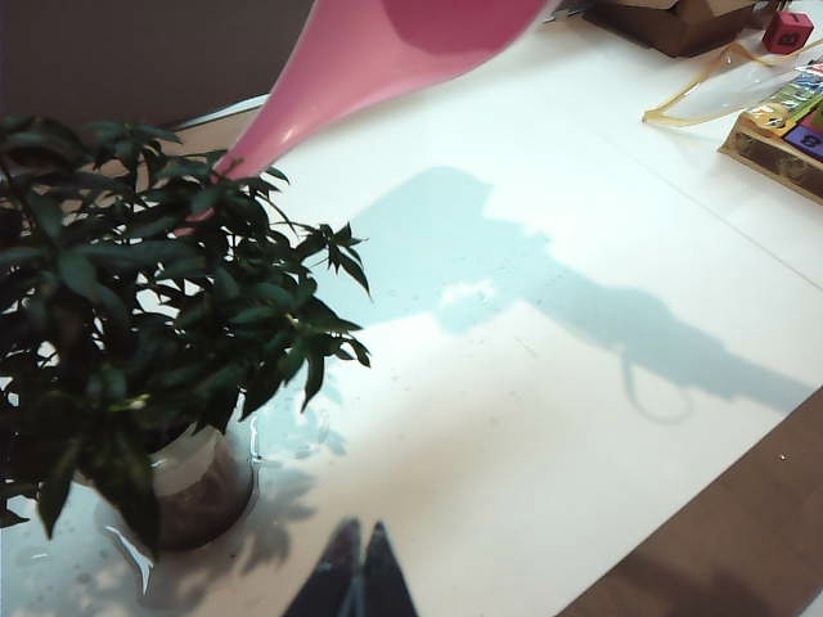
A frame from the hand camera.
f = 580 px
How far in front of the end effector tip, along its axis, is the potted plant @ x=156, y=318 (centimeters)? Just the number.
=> 13.4
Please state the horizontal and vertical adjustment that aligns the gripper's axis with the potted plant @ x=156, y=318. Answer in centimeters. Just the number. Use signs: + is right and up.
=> -9.6, -3.5
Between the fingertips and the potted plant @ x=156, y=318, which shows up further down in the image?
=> the fingertips
